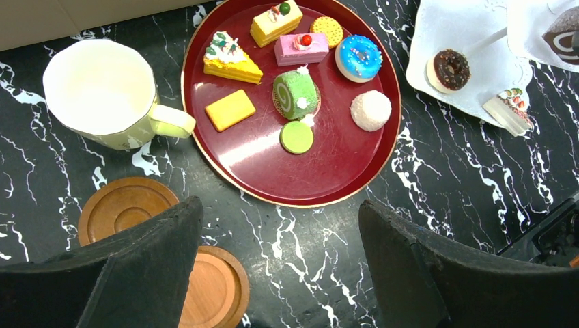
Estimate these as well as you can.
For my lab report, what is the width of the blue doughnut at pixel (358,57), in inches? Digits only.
2.6
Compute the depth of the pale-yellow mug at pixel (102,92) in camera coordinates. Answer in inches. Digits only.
9.5
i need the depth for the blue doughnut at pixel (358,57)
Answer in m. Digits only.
0.411
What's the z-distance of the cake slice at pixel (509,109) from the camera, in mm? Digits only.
465
